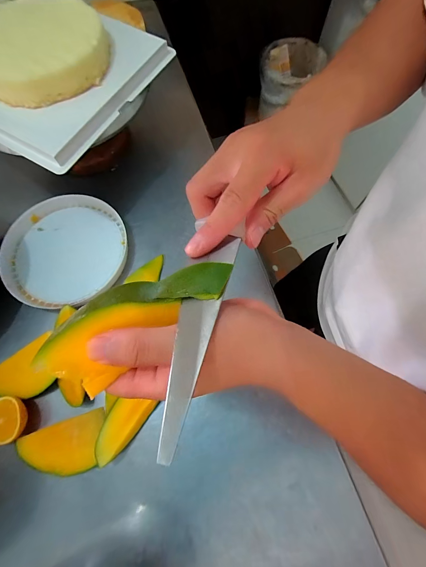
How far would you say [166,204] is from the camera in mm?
521

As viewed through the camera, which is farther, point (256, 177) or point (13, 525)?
point (13, 525)

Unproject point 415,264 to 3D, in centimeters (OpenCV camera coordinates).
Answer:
(16.7, -1.6, 22.3)

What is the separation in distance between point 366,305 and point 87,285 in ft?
1.332

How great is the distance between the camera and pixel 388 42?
216 mm

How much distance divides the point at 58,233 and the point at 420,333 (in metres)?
0.530

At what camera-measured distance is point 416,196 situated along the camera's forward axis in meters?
0.219

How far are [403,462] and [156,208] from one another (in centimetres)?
48.7

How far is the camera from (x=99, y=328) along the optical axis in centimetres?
15.3

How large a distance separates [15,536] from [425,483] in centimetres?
65.9

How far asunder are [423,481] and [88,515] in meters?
0.608

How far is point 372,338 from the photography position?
277mm

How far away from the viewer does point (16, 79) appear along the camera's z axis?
13.78 inches

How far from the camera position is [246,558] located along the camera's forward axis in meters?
0.339

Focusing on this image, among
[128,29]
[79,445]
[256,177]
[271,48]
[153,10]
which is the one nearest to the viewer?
[256,177]

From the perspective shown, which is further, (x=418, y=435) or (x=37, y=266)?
(x=37, y=266)

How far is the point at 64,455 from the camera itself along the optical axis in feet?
1.192

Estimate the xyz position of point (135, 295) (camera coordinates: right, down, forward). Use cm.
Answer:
(-4.4, 0.7, 15.4)

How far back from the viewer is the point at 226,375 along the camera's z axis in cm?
14.9

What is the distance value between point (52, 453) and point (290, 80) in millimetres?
1384

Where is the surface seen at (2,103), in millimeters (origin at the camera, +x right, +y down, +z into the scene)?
(-295, -252, 383)

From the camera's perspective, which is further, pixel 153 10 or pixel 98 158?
pixel 153 10

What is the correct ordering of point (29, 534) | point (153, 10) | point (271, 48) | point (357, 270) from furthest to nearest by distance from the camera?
point (271, 48) → point (153, 10) → point (29, 534) → point (357, 270)
